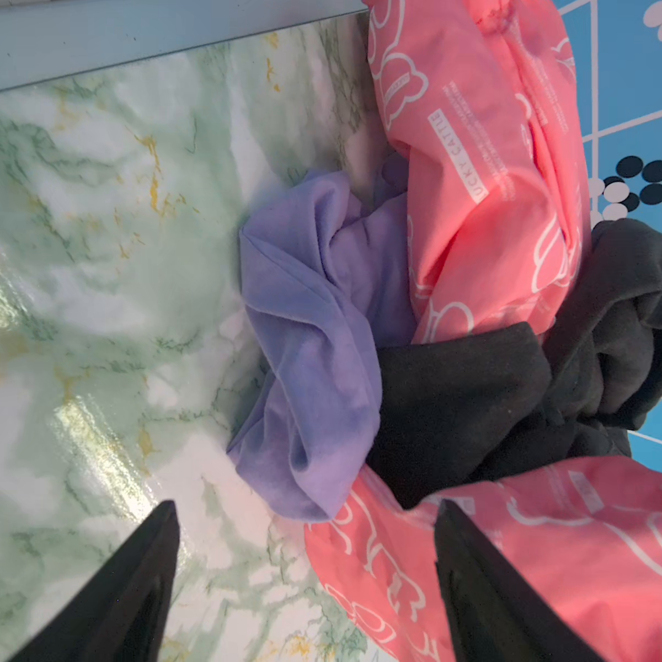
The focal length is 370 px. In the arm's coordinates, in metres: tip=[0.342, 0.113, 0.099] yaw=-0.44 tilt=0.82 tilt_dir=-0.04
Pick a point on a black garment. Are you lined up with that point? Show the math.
Black garment: pixel (497, 405)
Where the gripper would land if lowered straight down: (150, 408)
Offset right in the image ≈ 0.095 m
Offset up in the image ≈ 0.004 m
Image right, in the arm's axes = (cos(yaw), sin(yaw)) = (cos(-0.44), sin(-0.44)) = (0.905, -0.426)
Image up, in the arm's axes = (-sin(yaw), cos(yaw)) = (0.426, 0.905)
Move = offset right * image right + offset up * image up = 0.095 * (0.905, -0.426) + 0.004 * (0.426, 0.905) = (0.088, -0.037) m
Target = tip + move = (0.342, 0.113) + (0.088, -0.037) = (0.430, 0.076) m
Distance to move = sqrt(0.088^2 + (-0.037)^2) = 0.095 m
Lined up (within 0.02 m)? 0.095 >= 0.02, so no
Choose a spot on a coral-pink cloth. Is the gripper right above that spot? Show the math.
Coral-pink cloth: pixel (614, 536)
Where the gripper would land if lowered straight down: (150, 408)
Offset right in the image ≈ 0.083 m
Offset up in the image ≈ -0.021 m
Image right, in the arm's axes = (cos(yaw), sin(yaw)) = (cos(-0.44), sin(-0.44)) = (0.905, -0.426)
Image up, in the arm's axes = (-sin(yaw), cos(yaw)) = (0.426, 0.905)
Move = offset right * image right + offset up * image up = 0.083 * (0.905, -0.426) + (-0.021) * (0.426, 0.905) = (0.066, -0.054) m
Target = tip + move = (0.342, 0.113) + (0.066, -0.054) = (0.408, 0.059) m
Distance to move = sqrt(0.066^2 + (-0.054)^2) = 0.085 m
Lined up (within 0.02 m)? 0.085 >= 0.02, so no
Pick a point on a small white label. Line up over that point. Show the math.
Small white label: pixel (449, 139)
Where the gripper would land if lowered straight down: (150, 408)
Offset right in the image ≈ 0.092 m
Offset up in the image ≈ 0.102 m
Image right, in the arm's axes = (cos(yaw), sin(yaw)) = (cos(-0.44), sin(-0.44)) = (0.905, -0.426)
Image up, in the arm's axes = (-sin(yaw), cos(yaw)) = (0.426, 0.905)
Move = offset right * image right + offset up * image up = 0.092 * (0.905, -0.426) + 0.102 * (0.426, 0.905) = (0.127, 0.053) m
Target = tip + move = (0.342, 0.113) + (0.127, 0.053) = (0.469, 0.166) m
Distance to move = sqrt(0.127^2 + 0.053^2) = 0.138 m
Lined up to begin with (within 0.02 m)? 0.138 >= 0.02, so no
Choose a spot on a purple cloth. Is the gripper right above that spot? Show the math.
Purple cloth: pixel (324, 256)
Where the gripper would land if lowered straight down: (150, 408)
Offset right in the image ≈ 0.072 m
Offset up in the image ≈ 0.058 m
Image right, in the arm's axes = (cos(yaw), sin(yaw)) = (cos(-0.44), sin(-0.44)) = (0.905, -0.426)
Image up, in the arm's axes = (-sin(yaw), cos(yaw)) = (0.426, 0.905)
Move = offset right * image right + offset up * image up = 0.072 * (0.905, -0.426) + 0.058 * (0.426, 0.905) = (0.090, 0.022) m
Target = tip + move = (0.342, 0.113) + (0.090, 0.022) = (0.432, 0.135) m
Distance to move = sqrt(0.090^2 + 0.022^2) = 0.093 m
Lined up (within 0.02 m)? 0.093 >= 0.02, so no
